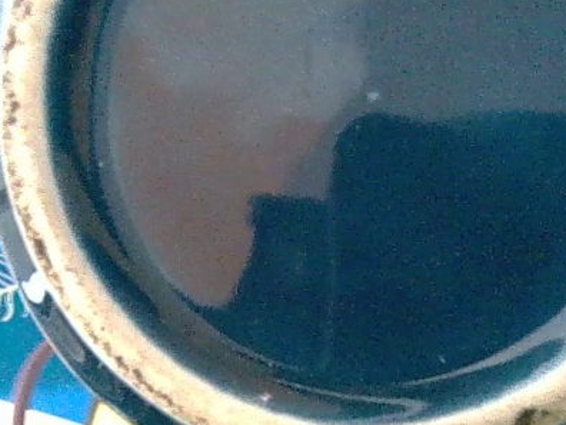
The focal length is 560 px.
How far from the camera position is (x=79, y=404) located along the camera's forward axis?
0.671 m

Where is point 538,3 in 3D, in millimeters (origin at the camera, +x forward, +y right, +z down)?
(58, 26, -22)

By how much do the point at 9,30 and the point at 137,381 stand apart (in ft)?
0.126

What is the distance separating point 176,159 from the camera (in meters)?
0.064

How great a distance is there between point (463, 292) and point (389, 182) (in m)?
0.014

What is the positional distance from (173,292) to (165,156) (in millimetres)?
15

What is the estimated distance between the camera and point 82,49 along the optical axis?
0.210 ft

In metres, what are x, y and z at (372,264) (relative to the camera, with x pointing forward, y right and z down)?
(0.061, 0.010, 0.006)

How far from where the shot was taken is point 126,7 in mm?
66

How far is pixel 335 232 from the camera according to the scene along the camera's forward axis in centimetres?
6.1

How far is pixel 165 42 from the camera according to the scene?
0.215 ft

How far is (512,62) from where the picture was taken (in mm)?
58

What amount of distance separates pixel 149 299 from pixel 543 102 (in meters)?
0.046

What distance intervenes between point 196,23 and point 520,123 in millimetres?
38

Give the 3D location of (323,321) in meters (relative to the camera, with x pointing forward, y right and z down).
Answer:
(0.061, 0.004, 0.012)

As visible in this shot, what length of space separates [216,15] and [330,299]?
3.5cm

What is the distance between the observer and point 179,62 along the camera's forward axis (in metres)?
0.065

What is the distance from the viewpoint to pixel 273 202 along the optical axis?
63mm
